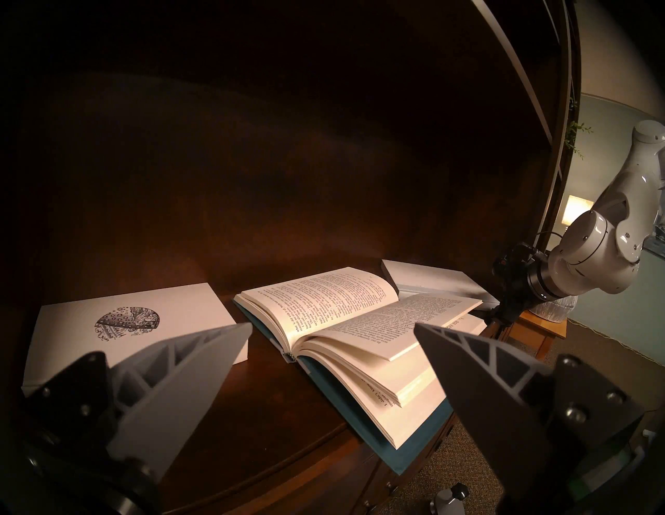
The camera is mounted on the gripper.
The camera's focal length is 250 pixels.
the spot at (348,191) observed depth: 51.2 cm
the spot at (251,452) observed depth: 18.9 cm
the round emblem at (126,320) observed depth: 26.3 cm
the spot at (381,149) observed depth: 52.5 cm
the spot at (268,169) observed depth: 38.8 cm
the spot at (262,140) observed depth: 36.4 cm
